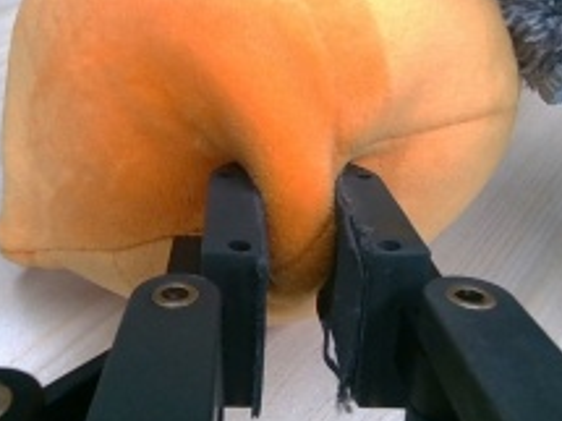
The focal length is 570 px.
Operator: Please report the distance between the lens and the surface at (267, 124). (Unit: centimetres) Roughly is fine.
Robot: About 8 centimetres
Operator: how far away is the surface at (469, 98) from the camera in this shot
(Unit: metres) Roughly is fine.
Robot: About 0.11 metres
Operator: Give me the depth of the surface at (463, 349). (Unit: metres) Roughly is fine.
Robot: About 0.06 metres
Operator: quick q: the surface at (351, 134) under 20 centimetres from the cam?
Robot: Yep
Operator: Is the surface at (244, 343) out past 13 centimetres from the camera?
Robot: Nope
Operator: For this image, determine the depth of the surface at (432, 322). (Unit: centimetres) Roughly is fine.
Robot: About 7 centimetres
